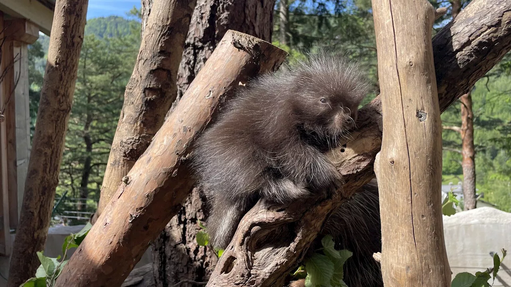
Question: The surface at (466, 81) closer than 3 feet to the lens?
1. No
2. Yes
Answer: 1.

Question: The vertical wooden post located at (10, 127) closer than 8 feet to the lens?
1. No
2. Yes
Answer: 1.

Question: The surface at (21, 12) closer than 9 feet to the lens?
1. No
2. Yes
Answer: 1.

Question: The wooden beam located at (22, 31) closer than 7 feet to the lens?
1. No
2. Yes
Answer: 1.

